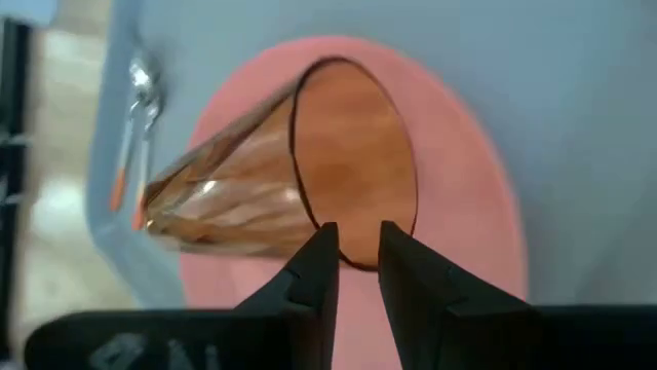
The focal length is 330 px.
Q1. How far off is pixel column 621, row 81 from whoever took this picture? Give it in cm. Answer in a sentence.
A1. In camera coordinates, pixel column 621, row 81 has a depth of 12.8cm.

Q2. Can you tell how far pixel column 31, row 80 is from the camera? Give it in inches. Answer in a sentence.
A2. From the lens, pixel column 31, row 80 is about 21.2in away.

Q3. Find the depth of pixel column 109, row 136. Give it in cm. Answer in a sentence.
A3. From the viewpoint of this photo, pixel column 109, row 136 is 36.3cm away.

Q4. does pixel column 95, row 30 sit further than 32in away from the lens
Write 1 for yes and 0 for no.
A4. 0

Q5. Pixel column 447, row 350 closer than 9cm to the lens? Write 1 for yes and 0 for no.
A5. 1

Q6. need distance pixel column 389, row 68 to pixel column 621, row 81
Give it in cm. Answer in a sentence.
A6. Pixel column 389, row 68 and pixel column 621, row 81 sit about 9.4cm from each other.

